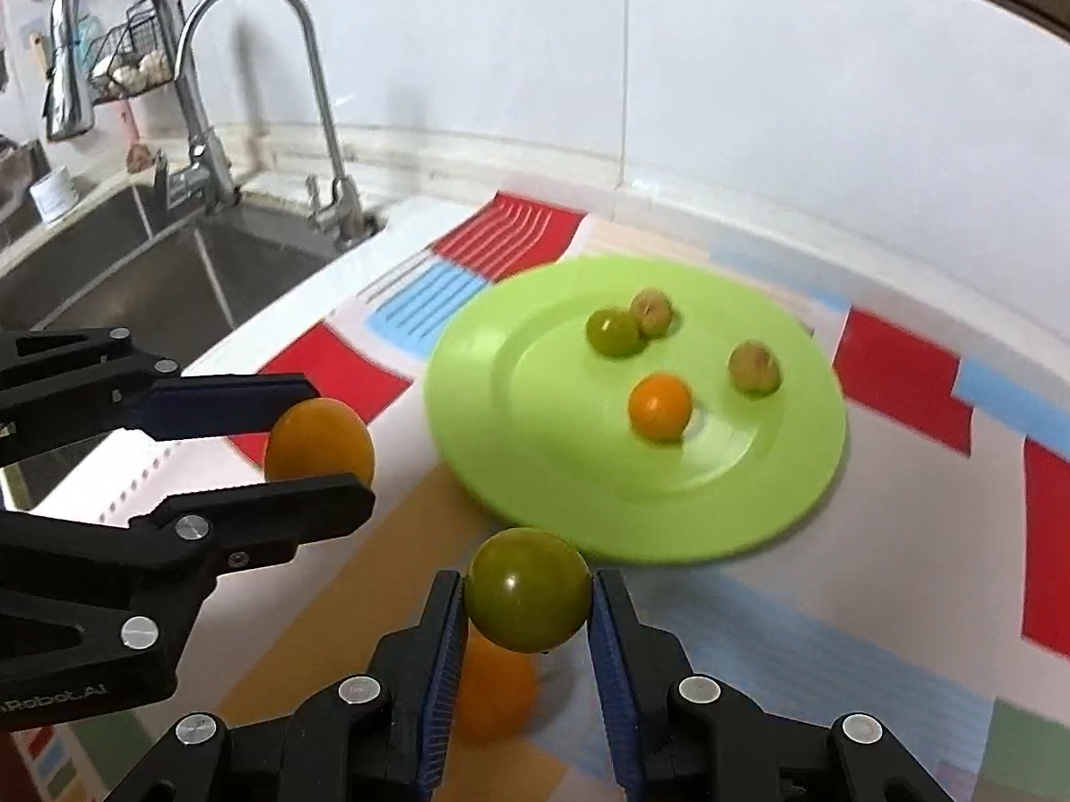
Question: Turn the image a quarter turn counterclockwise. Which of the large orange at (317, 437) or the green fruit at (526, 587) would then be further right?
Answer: The green fruit

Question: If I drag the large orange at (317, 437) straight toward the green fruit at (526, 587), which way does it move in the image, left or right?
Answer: Right

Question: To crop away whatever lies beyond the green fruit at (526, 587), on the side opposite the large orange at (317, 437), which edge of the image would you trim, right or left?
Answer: Right

